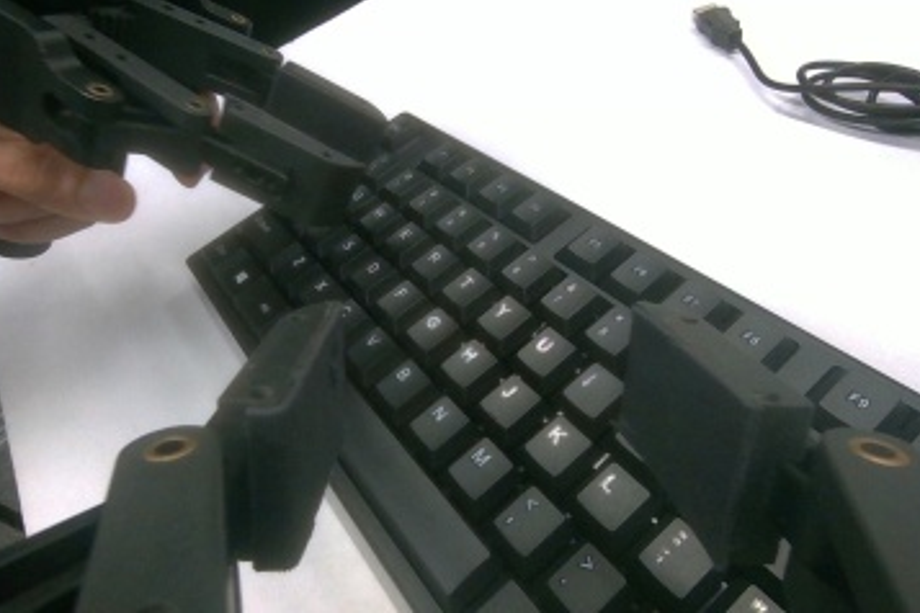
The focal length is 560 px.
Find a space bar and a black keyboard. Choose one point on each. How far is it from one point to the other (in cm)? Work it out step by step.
Space bar: at (434, 537), depth ~ 14.4 cm
Black keyboard: at (514, 513), depth ~ 14.0 cm
Offset in the image plane ~ 2.1 cm
Depth offset = 14.4 - 14.0 = 0.4 cm
Total distance = sqrt(offset in the image plane**2 + depth offset**2) = sqrt(2.1**2 + 0.4**2) = 2.1 cm
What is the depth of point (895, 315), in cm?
17.3
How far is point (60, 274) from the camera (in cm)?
29.0
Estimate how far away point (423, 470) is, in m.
0.160
